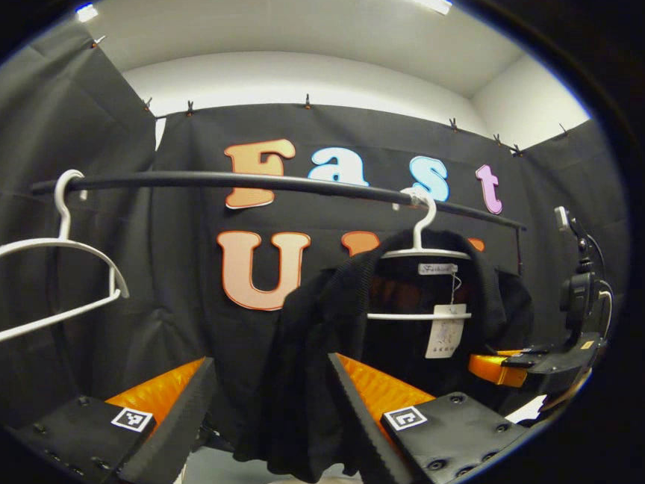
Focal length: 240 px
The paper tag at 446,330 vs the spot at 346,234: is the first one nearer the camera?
Yes.

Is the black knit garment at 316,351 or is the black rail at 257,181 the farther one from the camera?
The black knit garment.

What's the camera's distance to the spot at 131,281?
606 mm.

